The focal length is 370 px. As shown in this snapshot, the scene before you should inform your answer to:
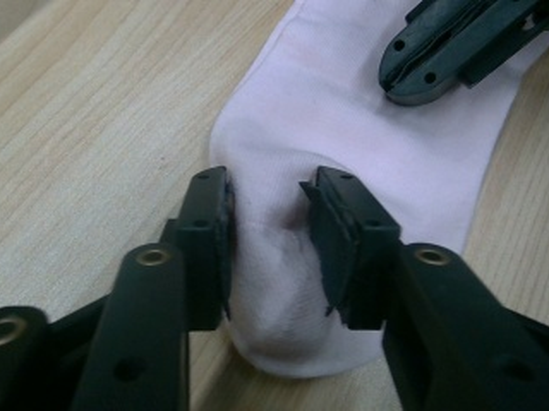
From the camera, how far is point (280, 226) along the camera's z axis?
0.098 meters

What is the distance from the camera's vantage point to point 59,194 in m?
0.108

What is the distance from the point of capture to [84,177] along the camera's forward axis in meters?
0.111

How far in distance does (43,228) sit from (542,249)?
15.3 centimetres

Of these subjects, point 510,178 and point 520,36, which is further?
point 510,178

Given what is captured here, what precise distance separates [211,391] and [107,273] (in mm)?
43

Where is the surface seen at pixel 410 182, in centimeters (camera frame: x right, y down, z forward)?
(4.1, -0.7, 11.6)

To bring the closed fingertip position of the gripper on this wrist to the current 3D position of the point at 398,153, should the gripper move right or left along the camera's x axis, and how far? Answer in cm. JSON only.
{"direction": "right", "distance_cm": 3.8}

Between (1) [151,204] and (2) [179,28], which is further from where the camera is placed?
(2) [179,28]

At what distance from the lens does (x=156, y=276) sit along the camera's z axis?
0.063m

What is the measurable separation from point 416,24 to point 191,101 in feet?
0.245

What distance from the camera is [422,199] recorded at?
4.48 inches

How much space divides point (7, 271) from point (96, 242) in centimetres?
2.5

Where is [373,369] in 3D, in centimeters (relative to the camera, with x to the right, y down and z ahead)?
(2.5, 4.1, 9.6)

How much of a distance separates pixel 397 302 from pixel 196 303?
0.038 meters

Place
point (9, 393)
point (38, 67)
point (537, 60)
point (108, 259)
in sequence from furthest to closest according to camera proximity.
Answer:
1. point (537, 60)
2. point (38, 67)
3. point (108, 259)
4. point (9, 393)

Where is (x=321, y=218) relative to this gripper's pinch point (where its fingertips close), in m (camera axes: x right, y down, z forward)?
(0.010, 0.001, -0.024)

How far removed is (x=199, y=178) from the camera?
94mm

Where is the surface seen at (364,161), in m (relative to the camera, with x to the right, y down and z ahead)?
(0.027, -0.013, 0.117)

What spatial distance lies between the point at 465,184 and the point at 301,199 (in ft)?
0.182

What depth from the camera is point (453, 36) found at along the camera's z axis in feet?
0.368

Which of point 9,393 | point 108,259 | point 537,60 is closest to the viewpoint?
point 9,393

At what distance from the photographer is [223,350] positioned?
0.095 m

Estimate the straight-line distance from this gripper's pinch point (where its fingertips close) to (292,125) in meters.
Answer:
0.028

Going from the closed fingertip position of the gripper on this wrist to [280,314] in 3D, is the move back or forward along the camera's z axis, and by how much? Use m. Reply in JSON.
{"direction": "back", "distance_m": 0.022}

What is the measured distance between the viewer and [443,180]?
0.386ft

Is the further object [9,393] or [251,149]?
[251,149]
